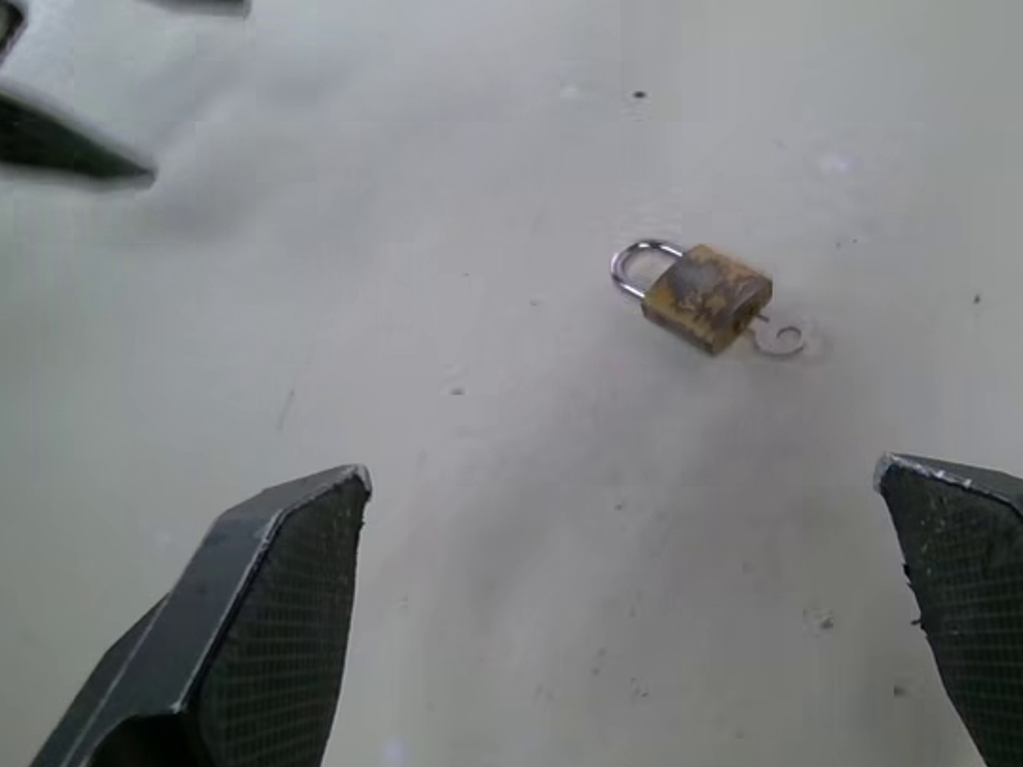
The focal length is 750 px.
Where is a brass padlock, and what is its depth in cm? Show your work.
Pixel: (706, 297)
Edges: (663, 328), (710, 248)
Span in the image = √((710 − 663)² + (328 − 248)²) = 93 px
True span ≈ 2.1 cm
Distance = focal length × true span / span in the image = 750 × 2.1 / 93 = 16.9 cm
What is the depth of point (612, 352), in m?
0.164
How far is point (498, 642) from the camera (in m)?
0.134
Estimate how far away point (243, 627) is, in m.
0.064
